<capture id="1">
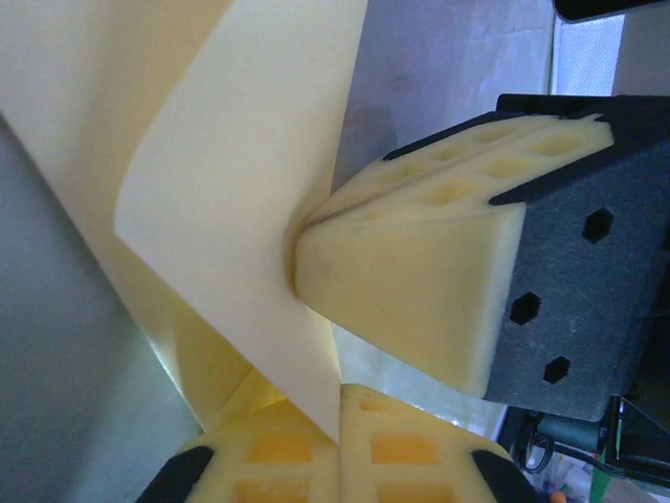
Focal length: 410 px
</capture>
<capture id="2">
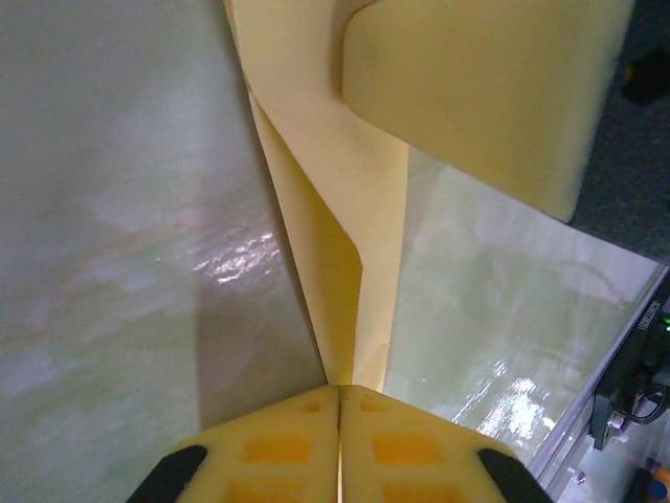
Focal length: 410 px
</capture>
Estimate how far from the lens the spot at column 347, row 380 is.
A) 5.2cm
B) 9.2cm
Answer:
B
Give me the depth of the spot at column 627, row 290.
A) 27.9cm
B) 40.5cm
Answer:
A
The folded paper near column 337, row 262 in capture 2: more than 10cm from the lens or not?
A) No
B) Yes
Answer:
A
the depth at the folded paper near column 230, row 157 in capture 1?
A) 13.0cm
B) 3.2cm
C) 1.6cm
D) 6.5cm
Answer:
D
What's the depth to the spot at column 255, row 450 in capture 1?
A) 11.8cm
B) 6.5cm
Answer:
B
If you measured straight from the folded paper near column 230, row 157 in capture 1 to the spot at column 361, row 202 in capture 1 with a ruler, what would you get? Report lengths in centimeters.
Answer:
2.7cm
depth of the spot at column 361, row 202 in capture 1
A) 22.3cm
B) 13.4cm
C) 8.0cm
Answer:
C
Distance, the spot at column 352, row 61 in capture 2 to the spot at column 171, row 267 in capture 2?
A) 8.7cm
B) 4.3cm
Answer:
B
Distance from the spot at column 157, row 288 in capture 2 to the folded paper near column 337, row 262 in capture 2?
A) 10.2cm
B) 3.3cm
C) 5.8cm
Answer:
B
